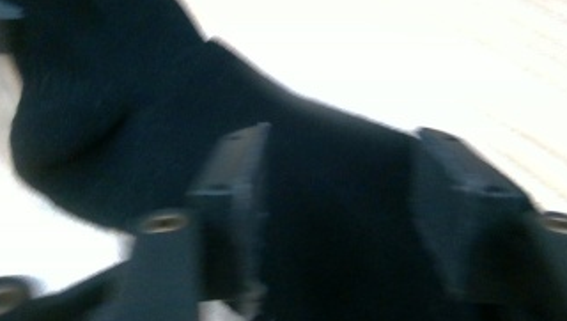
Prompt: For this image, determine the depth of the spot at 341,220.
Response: Looks like 112 mm.

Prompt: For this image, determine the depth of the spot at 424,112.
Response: Looks like 157 mm.

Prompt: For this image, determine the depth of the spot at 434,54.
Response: Looks like 171 mm.

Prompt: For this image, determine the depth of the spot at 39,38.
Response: Looks like 175 mm.

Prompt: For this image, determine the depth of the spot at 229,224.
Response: Looks like 73 mm.

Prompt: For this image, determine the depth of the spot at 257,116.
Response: Looks like 153 mm.

